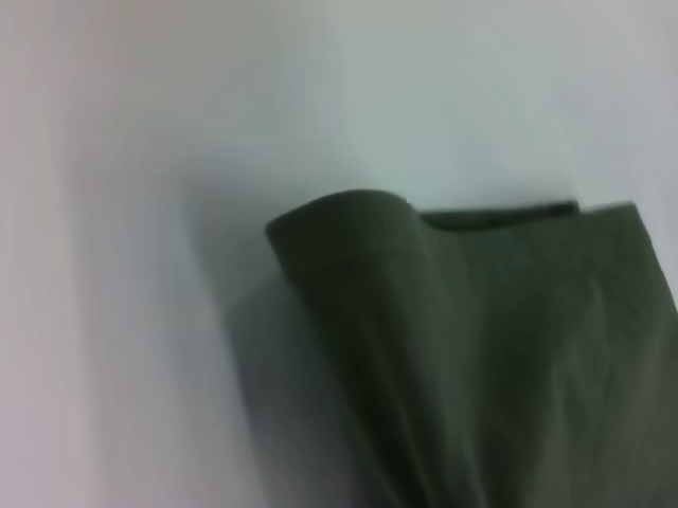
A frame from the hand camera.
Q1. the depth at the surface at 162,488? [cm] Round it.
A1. approximately 19 centimeters

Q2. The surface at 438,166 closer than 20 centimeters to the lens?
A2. no

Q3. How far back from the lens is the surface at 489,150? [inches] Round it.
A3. approximately 13 inches

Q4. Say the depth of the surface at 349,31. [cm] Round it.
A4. approximately 28 centimeters

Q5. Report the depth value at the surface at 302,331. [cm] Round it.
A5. approximately 23 centimeters

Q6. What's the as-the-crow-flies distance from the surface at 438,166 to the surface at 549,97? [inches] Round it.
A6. approximately 5 inches

